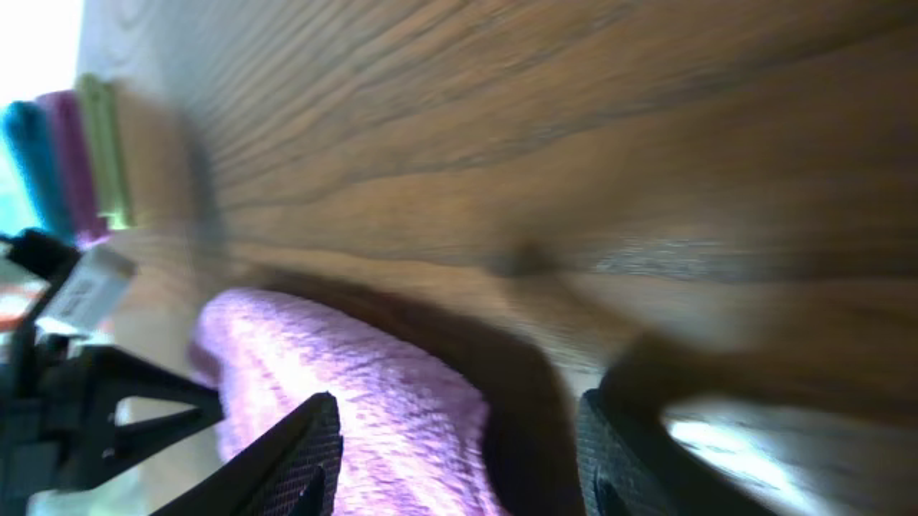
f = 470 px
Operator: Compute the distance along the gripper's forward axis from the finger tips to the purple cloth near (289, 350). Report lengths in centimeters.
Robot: 7.0
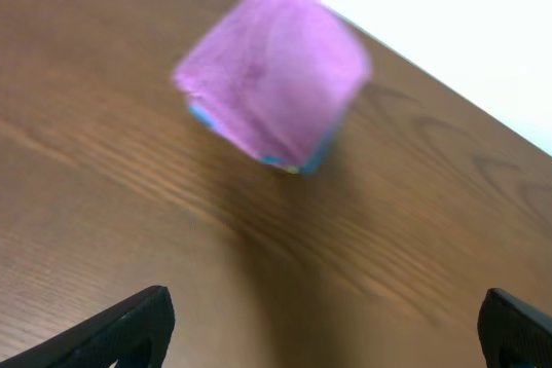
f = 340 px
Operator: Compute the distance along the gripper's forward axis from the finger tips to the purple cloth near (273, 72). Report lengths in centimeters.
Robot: 20.3
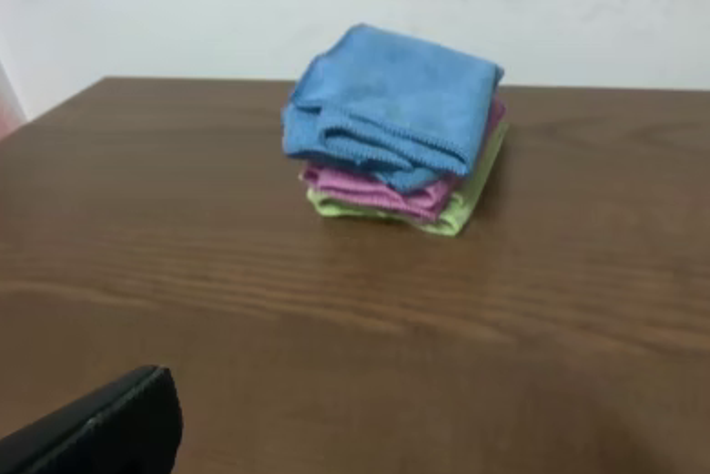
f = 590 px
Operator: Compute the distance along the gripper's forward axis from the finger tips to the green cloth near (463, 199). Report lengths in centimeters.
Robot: 29.1
